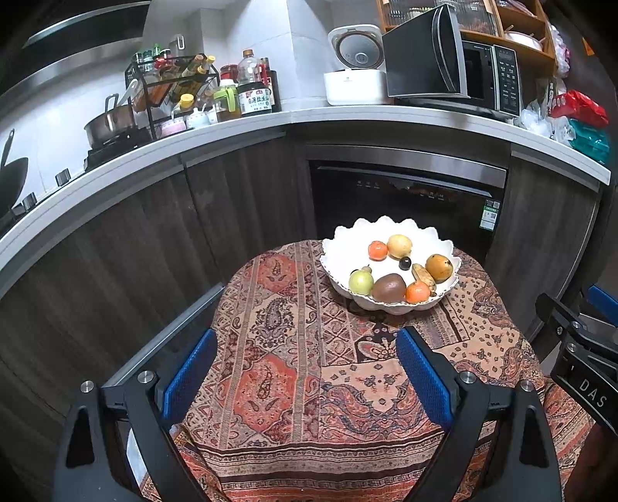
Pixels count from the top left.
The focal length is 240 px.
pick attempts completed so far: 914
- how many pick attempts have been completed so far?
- 914 pick attempts have been completed so far.
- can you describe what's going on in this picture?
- this is a kitchen with dark wood-look cabinets, a curved-looking light countertop and a built-in black appliance. in front of it, a white bowl of fruit sits on a surface covered with a reddish patterned cloth. black gripper fingers with blue pads reach in from the bottom of the view.
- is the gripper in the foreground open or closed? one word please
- open
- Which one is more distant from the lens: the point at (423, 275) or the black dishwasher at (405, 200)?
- The black dishwasher is farther.
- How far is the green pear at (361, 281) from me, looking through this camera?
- The green pear at (361, 281) sits about 424 mm away.
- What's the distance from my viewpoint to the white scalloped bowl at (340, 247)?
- The camera is 524 mm from the white scalloped bowl at (340, 247).
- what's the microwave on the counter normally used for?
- it's normally used for heating up food and drinks.
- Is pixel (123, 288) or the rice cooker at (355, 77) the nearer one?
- I'd say pixel (123, 288).
